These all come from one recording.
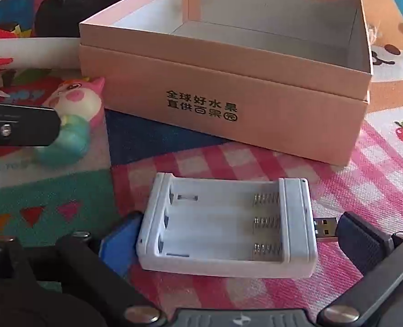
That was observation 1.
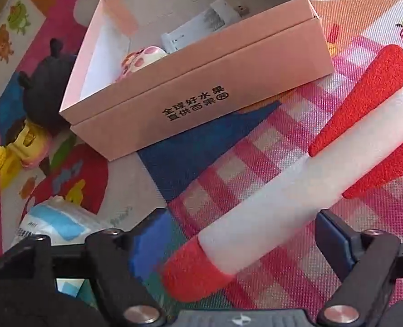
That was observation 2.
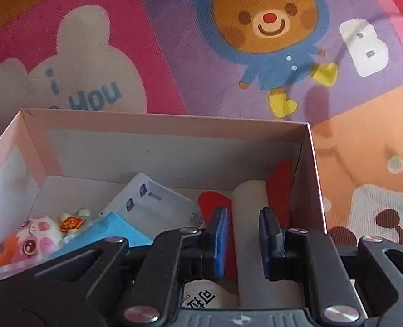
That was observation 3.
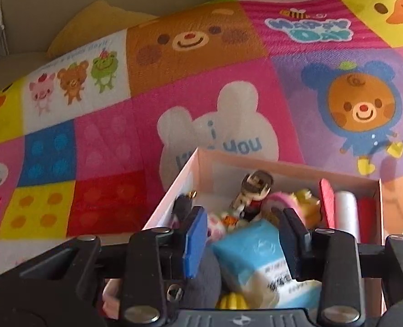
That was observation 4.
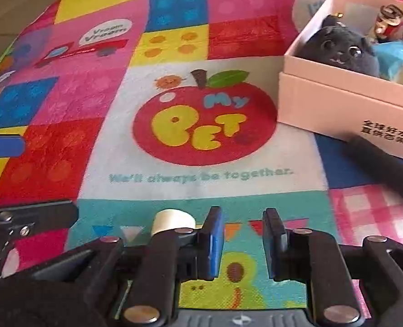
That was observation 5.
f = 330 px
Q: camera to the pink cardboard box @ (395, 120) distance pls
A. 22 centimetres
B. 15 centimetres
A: A
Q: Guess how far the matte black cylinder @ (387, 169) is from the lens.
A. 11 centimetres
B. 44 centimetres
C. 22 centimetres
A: C
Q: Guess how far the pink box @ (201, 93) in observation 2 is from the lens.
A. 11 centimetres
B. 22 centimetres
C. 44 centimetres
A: B
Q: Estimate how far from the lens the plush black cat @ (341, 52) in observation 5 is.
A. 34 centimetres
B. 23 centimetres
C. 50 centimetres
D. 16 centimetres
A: B
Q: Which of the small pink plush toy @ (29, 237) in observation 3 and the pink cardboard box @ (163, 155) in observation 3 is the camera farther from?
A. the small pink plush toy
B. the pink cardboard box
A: B
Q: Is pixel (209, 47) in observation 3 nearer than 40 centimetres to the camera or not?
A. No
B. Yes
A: B
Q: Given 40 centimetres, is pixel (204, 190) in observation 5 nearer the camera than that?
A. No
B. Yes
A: B
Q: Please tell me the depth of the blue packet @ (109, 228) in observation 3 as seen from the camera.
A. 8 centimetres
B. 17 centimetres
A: B
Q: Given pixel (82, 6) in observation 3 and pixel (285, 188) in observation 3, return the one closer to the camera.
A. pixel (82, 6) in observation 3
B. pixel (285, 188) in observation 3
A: B
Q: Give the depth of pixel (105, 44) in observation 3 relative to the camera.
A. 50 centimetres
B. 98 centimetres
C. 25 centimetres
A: C
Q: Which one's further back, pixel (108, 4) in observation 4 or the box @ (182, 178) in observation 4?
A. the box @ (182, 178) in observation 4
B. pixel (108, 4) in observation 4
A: B
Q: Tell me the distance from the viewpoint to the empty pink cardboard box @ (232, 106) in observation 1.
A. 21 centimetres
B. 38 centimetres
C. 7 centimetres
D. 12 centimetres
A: A
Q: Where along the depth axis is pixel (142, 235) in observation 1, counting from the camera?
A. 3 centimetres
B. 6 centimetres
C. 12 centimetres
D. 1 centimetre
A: C
